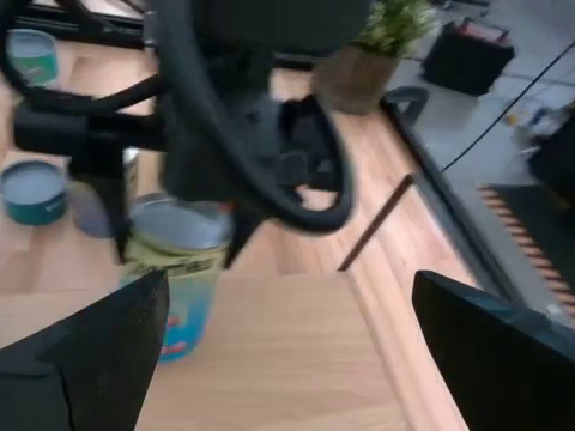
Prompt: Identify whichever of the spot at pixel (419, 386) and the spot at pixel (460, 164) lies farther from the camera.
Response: The spot at pixel (460, 164)

